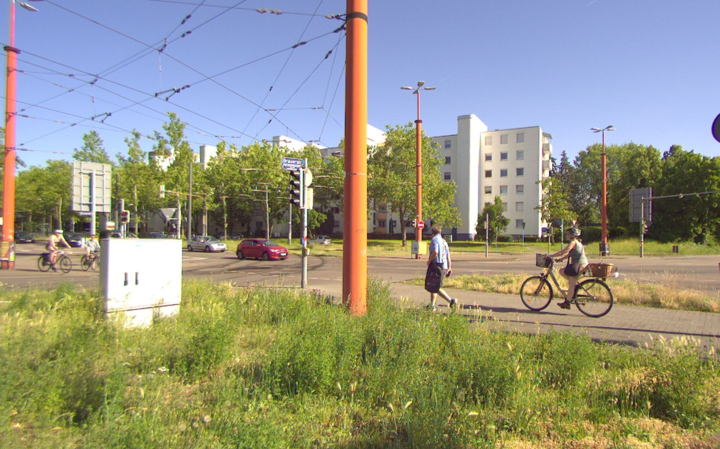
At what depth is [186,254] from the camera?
3160 cm

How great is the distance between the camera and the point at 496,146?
235 feet

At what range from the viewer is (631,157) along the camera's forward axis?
245ft

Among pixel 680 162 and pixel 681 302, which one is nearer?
pixel 681 302

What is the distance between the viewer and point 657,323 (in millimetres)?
7044

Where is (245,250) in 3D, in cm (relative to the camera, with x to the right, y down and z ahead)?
(-805, 176, 3022)

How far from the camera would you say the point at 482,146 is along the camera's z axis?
72.8m

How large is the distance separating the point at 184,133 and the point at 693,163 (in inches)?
2557

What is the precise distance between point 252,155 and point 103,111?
41.0m

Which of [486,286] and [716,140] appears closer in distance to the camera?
[716,140]

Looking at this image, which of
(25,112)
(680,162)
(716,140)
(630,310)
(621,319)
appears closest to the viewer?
(716,140)

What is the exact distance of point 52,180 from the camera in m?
64.3

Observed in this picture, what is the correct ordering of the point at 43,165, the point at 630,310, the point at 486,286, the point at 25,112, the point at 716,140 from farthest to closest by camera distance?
the point at 43,165 > the point at 25,112 > the point at 486,286 > the point at 630,310 > the point at 716,140

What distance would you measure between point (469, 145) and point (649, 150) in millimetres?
33255

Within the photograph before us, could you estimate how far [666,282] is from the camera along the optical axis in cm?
964

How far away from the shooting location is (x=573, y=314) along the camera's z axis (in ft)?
26.0

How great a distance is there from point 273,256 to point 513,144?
5344cm

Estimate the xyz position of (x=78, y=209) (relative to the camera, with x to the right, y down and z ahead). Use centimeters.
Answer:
(-1908, -95, 2955)

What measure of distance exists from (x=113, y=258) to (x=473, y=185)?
68.9 m

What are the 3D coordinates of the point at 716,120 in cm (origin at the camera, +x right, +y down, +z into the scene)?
(579, -162, 663)

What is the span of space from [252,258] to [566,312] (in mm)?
22646

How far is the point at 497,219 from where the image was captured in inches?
2329

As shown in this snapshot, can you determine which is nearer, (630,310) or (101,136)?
(630,310)
